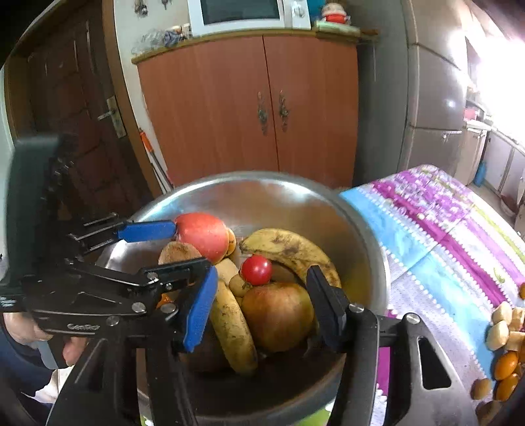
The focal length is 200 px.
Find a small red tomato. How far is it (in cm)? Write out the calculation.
Position in the image: (257, 269)
Opposite edges: (244, 262), (270, 279)
Apparent size = sqrt((270 - 244)^2 + (279 - 262)^2) = 31 px
True size ≈ 2.8 cm
Distance = focal length * true size / apparent size = 200 * 2.8 / 31 = 18.1 cm
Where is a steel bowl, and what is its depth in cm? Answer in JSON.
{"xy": [295, 197], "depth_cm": 24.1}
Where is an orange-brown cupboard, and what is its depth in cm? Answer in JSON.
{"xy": [249, 108], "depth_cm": 60.1}
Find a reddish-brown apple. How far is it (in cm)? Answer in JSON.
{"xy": [279, 315], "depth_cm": 13.7}
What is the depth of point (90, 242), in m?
0.119
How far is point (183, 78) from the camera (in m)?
0.470
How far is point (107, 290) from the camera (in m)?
0.083
